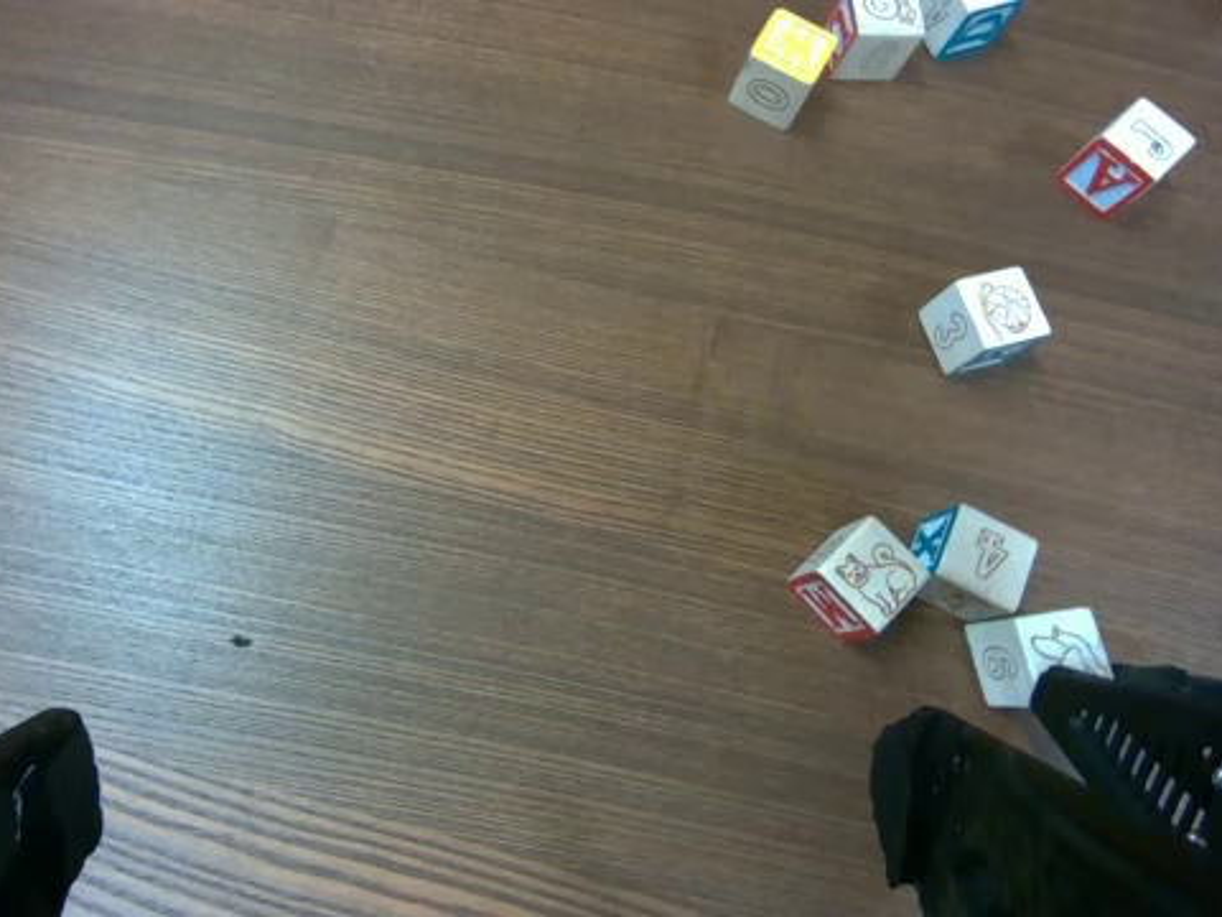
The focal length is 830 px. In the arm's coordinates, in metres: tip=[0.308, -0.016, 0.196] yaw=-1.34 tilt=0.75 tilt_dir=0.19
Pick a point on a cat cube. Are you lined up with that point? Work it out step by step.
Cat cube: pixel (1022, 645)
Spot straight below the gripper: (469, 727)
Offset right in the image ≈ 0.190 m
Offset up in the image ≈ 0.029 m
Image right, in the arm's axes = (cos(yaw), sin(yaw)) = (cos(-1.34), sin(-1.34)) = (0.229, -0.973)
Image up, in the arm's axes = (-sin(yaw), cos(yaw)) = (0.973, 0.229)
Move = offset right · image right + offset up · image up = 0.190 · (0.229, -0.973) + 0.029 · (0.973, 0.229) = (0.072, -0.178) m
New position = tip + move = (0.308, -0.016) + (0.072, -0.178) = (0.380, -0.194) m
Distance to move = √(0.072² + (-0.178)²) = 0.192 m
Lined up (within 0.02 m)? 0.192 ≥ 0.02, so no
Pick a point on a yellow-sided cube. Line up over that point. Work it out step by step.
Yellow-sided cube: pixel (795, 47)
Spot straight below the gripper: (469, 727)
Offset right in the image ≈ 0.130 m
Offset up in the image ≈ 0.275 m
Image right, in the arm's axes = (cos(yaw), sin(yaw)) = (cos(-1.34), sin(-1.34)) = (0.229, -0.973)
Image up, in the arm's axes = (-sin(yaw), cos(yaw)) = (0.973, 0.229)
Move = offset right · image right + offset up · image up = 0.130 · (0.229, -0.973) + 0.275 · (0.973, 0.229) = (0.297, -0.064) m
New position = tip + move = (0.308, -0.016) + (0.297, -0.064) = (0.605, -0.080) m
Distance to move = √(0.297² + (-0.064)²) = 0.304 m
Already lined up (within 0.02 m)? 0.304 ≥ 0.02, so no
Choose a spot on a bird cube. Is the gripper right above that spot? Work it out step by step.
Bird cube: pixel (859, 582)
Spot straight below the gripper: (469, 727)
Offset right in the image ≈ 0.133 m
Offset up in the image ≈ 0.050 m
Image right, in the arm's axes = (cos(yaw), sin(yaw)) = (cos(-1.34), sin(-1.34)) = (0.229, -0.973)
Image up, in the arm's axes = (-sin(yaw), cos(yaw)) = (0.973, 0.229)
Move = offset right · image right + offset up · image up = 0.133 · (0.229, -0.973) + 0.050 · (0.973, 0.229) = (0.079, -0.118) m
New position = tip + move = (0.308, -0.016) + (0.079, -0.118) = (0.387, -0.134) m
Distance to move = √(0.079² + (-0.118)²) = 0.142 m
Lined up (within 0.02 m)? 0.142 ≥ 0.02, so no
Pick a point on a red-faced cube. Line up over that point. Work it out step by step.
Red-faced cube: pixel (1129, 156)
Spot straight below the gripper: (469, 727)
Offset right in the image ≈ 0.268 m
Offset up in the image ≈ 0.229 m
Image right, in the arm's axes = (cos(yaw), sin(yaw)) = (cos(-1.34), sin(-1.34)) = (0.229, -0.973)
Image up, in the arm's axes = (-sin(yaw), cos(yaw)) = (0.973, 0.229)
Move = offset right · image right + offset up · image up = 0.268 · (0.229, -0.973) + 0.229 · (0.973, 0.229) = (0.284, -0.208) m
New position = tip + move = (0.308, -0.016) + (0.284, -0.208) = (0.592, -0.224) m
Distance to move = √(0.284² + (-0.208)²) = 0.352 m
Already lined up (within 0.02 m)? 0.352 ≥ 0.02, so no
